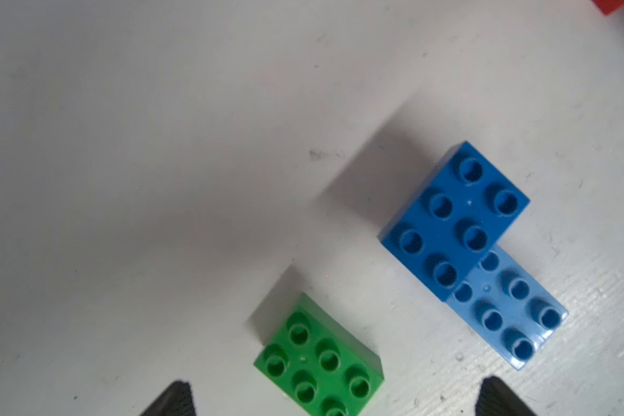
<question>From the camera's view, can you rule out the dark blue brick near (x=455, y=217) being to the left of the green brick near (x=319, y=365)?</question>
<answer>Yes.</answer>
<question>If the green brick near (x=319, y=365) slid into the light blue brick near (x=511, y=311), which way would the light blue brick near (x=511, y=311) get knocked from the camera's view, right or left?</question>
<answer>Right.</answer>
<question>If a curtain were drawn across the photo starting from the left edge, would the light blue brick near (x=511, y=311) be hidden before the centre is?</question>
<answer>No.</answer>
